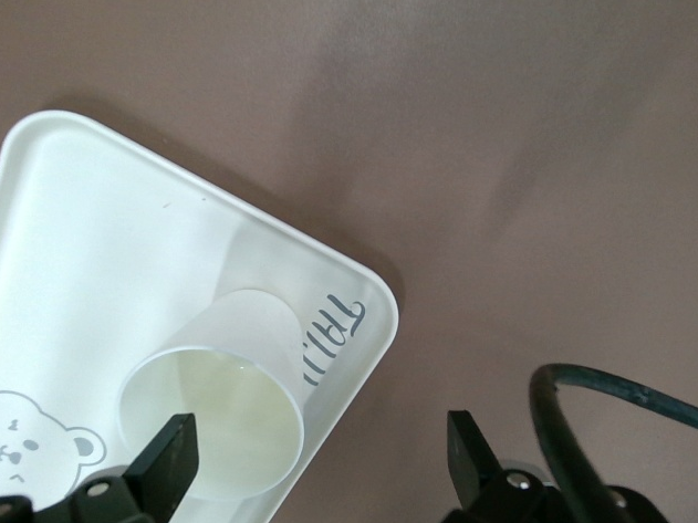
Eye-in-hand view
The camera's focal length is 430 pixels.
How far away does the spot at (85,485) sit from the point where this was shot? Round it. 10 centimetres
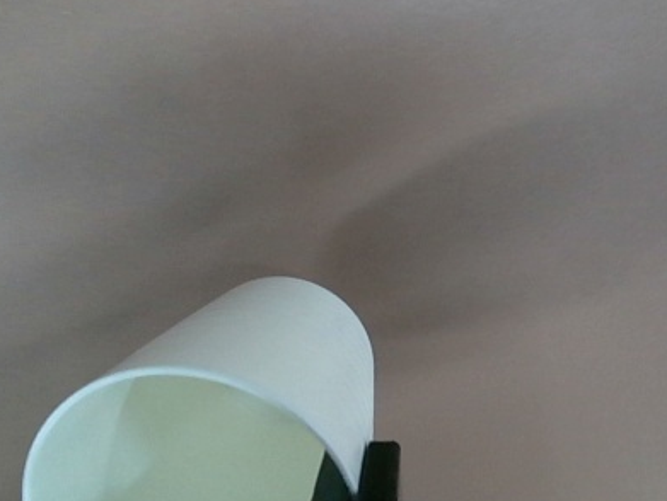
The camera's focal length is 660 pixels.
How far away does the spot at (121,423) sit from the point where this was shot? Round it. 17 centimetres
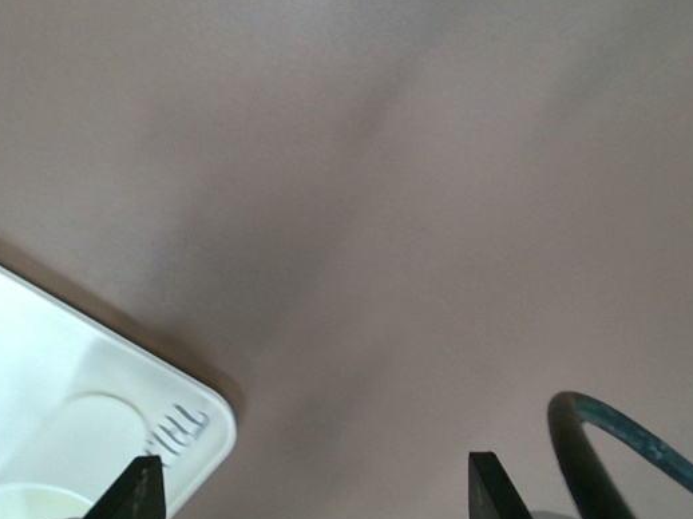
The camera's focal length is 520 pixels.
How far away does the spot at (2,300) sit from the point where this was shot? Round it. 28 centimetres
